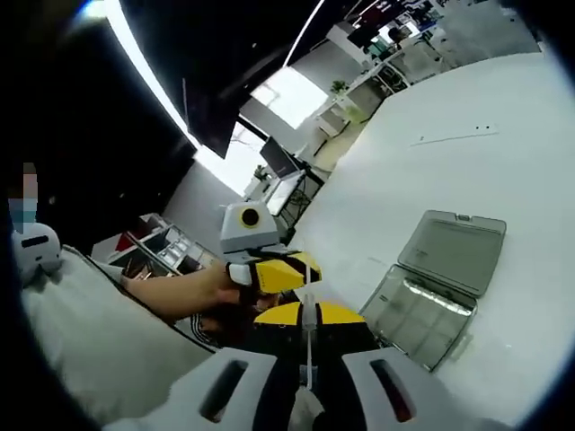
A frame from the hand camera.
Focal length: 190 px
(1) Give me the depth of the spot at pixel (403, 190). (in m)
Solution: Approximately 0.427 m
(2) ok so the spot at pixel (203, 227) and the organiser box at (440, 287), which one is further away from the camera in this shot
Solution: The spot at pixel (203, 227)
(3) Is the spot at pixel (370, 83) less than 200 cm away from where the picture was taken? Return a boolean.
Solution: False
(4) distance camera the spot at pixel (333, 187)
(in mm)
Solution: Approximately 799 mm
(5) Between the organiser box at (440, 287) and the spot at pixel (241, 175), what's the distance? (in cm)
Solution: Approximately 419.5 cm
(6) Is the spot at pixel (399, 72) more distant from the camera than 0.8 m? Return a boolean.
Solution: True
